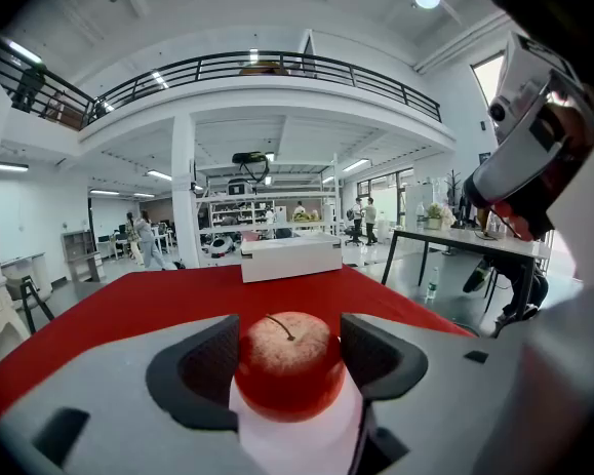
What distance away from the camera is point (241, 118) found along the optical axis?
221.6cm

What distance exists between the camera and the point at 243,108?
164.8 cm

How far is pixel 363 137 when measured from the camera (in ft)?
10.325

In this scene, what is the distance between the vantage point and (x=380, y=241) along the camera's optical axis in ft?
17.005

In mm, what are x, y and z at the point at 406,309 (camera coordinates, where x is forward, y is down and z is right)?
(207, 115, 177)

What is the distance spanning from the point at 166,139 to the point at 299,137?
9.085 feet

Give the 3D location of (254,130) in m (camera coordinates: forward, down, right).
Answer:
(2.698, -2.143, -0.827)

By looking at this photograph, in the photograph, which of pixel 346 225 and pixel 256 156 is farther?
pixel 346 225

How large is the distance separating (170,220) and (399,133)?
737.7 cm

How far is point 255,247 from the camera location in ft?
1.125

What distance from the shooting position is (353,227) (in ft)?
17.364

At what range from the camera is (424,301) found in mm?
1292

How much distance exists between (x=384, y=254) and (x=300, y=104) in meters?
3.548

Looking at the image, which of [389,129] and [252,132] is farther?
[252,132]

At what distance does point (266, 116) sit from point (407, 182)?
4.721m

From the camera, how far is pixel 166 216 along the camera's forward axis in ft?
15.903

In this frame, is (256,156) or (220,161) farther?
(220,161)
